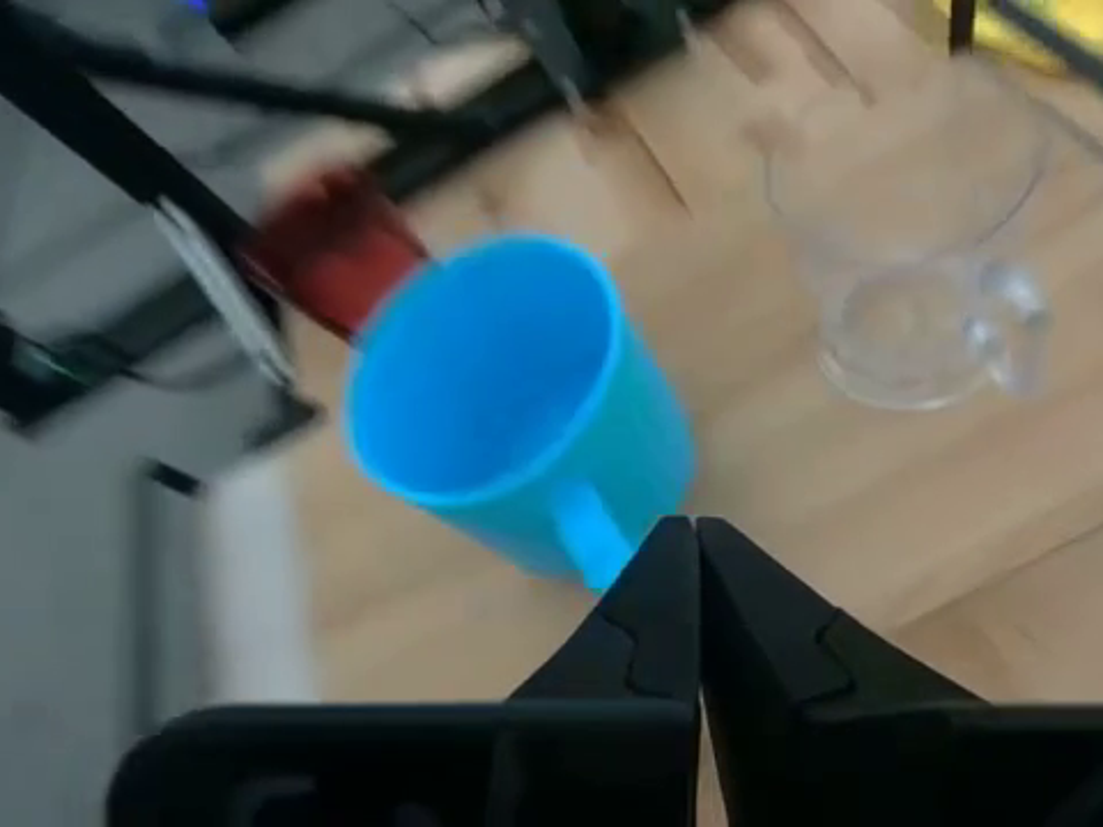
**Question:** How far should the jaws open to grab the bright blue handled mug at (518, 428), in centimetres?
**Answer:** 8.1 cm or so.

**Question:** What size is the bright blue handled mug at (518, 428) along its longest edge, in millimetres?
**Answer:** Around 116 mm long.

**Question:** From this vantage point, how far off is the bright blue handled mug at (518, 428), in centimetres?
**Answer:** 27.4 cm or so.

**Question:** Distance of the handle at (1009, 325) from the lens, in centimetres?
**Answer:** I'd estimate 26.4 cm.

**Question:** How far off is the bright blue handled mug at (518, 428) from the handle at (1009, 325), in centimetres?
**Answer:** Close to 18.0 cm.

